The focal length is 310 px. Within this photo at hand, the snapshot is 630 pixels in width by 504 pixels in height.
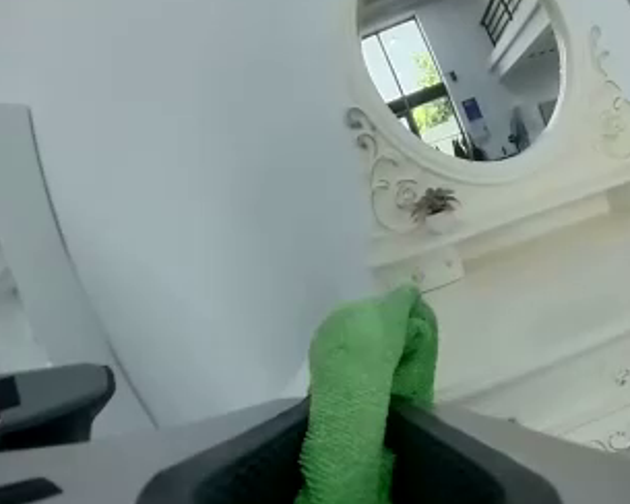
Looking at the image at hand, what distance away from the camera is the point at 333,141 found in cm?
71.6

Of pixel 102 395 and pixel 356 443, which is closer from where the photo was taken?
pixel 356 443

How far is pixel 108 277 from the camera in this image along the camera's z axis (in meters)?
1.060

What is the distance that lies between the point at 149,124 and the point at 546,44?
1.095 m

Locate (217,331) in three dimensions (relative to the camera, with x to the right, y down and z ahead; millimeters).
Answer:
(-304, 246, 953)

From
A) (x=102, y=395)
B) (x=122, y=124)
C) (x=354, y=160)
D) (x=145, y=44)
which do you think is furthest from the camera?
(x=122, y=124)

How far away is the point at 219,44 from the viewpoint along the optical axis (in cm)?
74.0

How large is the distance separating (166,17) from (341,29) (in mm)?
573

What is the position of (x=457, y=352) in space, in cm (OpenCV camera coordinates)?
(17.5, 12.8, 35.5)

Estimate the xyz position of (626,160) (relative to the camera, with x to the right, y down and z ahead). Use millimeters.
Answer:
(684, -203, 471)

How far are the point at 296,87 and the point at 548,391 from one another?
2.551 feet

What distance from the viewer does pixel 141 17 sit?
794 mm

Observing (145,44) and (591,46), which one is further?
(145,44)

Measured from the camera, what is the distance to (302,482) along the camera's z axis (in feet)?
0.287

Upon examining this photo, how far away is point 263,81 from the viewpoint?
2.395 feet

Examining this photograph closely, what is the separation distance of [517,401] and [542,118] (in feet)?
2.070

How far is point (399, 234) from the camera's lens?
679 mm

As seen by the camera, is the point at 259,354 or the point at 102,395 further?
the point at 259,354

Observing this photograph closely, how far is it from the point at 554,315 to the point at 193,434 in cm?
41.3

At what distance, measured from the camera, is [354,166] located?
0.716m

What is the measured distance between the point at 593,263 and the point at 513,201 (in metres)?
0.251

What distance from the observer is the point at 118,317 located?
1.091m

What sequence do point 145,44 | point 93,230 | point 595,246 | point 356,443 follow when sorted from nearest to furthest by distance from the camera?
point 356,443, point 595,246, point 145,44, point 93,230
